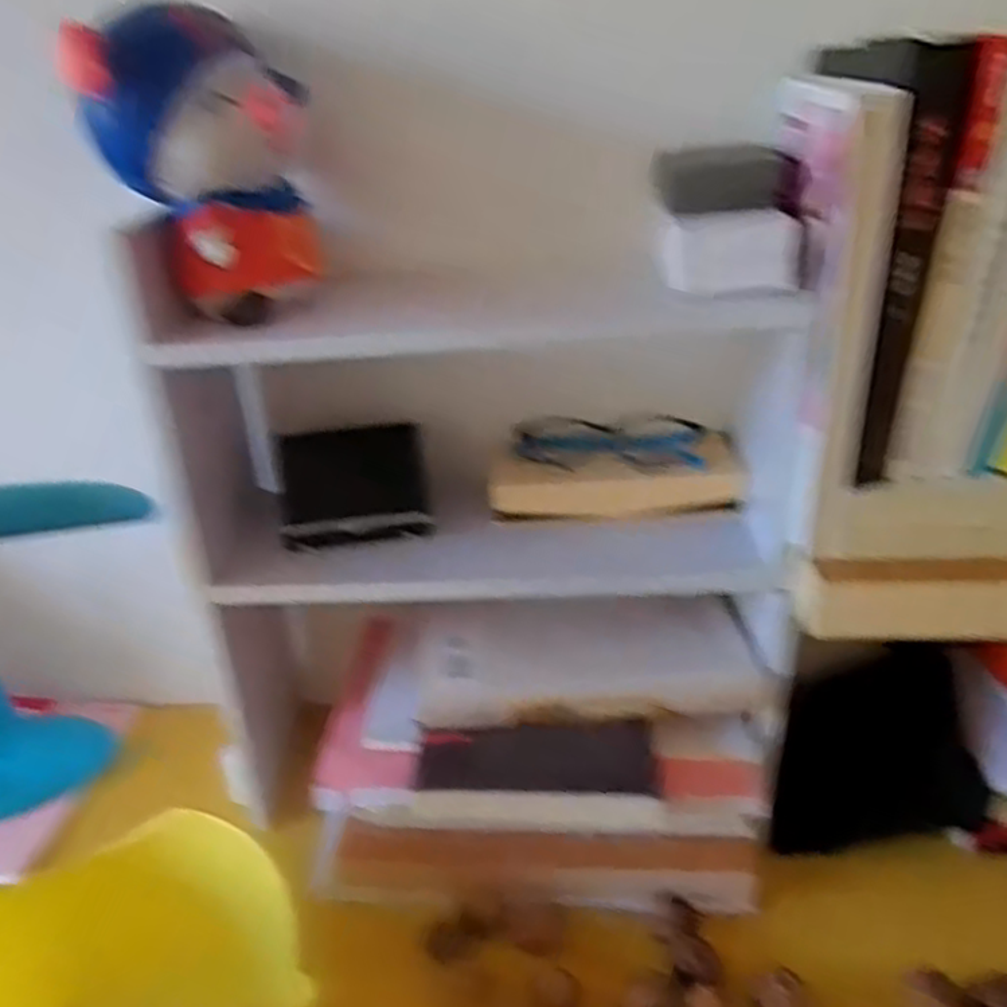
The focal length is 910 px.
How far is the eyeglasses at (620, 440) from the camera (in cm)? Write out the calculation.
Endpoints: (511, 442), (703, 442)
Real span ~ 13.6 cm
Apparent span = 703 - 511 = 192 px
Depth = focal length * real span / apparent span = 910 * 13.6 / 192 = 64.5 cm
